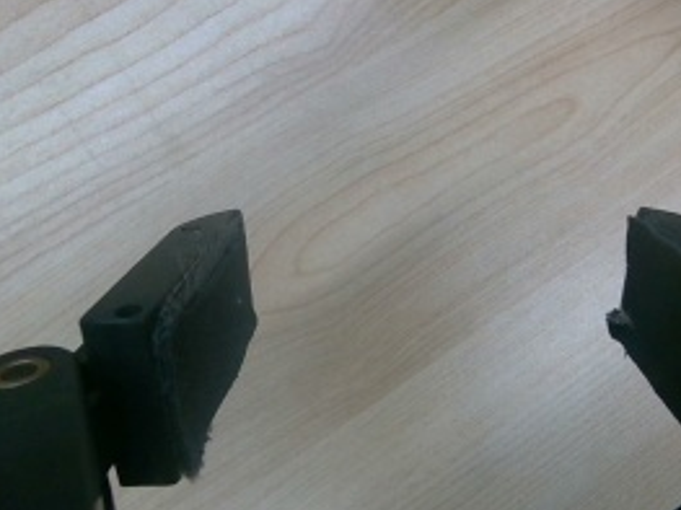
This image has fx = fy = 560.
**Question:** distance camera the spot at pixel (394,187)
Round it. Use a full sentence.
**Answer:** The spot at pixel (394,187) lies at roughly 18 cm from the camera.

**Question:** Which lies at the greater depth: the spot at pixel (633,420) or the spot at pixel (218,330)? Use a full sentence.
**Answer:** Of the spot at pixel (633,420) and the spot at pixel (218,330), the one farther from the camera is the spot at pixel (633,420).

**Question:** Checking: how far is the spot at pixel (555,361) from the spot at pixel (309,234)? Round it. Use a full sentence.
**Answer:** The spot at pixel (555,361) and the spot at pixel (309,234) are 9 cm apart.

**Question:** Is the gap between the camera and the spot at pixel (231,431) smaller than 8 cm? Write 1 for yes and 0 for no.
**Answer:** 0

